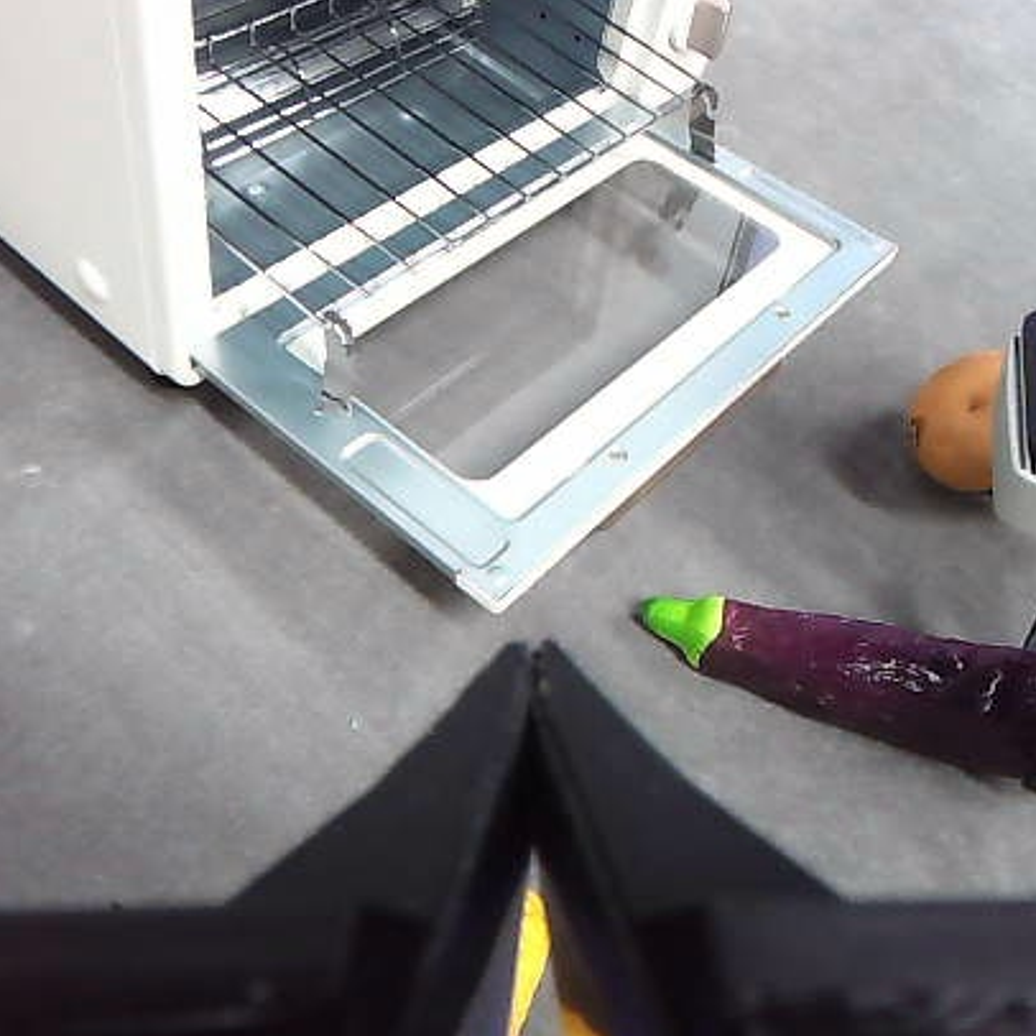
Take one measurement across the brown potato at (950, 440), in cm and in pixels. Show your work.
Actual size ≈ 5.8 cm
Edges: (946, 487), (959, 357)
Size in pixels = sqrt((959 - 946)^2 + (487 - 357)^2) = 131 px
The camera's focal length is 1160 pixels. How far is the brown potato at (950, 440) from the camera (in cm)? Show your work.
Distance = focal length * actual size / size in pixels = 1160 * 5.8 / 131 = 51.4 cm
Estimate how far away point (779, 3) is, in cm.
77.8
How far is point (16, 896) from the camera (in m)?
0.353
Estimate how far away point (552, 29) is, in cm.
61.2
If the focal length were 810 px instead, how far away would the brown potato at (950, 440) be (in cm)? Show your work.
Distance = focal length * actual size / size in pixels = 810 * 5.8 / 131 = 35.9 cm
